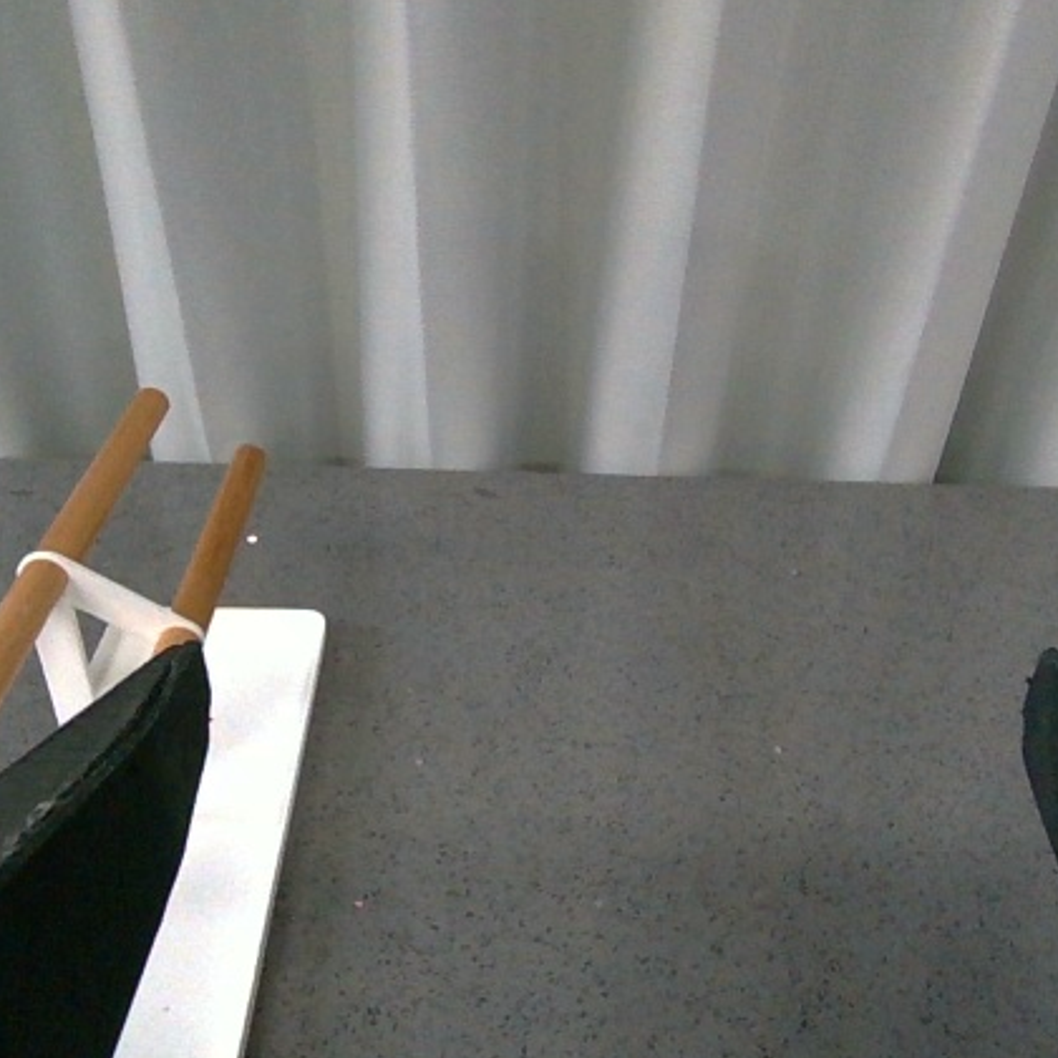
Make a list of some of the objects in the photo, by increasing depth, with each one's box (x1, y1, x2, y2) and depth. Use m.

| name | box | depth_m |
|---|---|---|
| white plastic bracket | [18, 552, 204, 723] | 0.363 |
| brown wooden rod | [154, 446, 267, 652] | 0.366 |

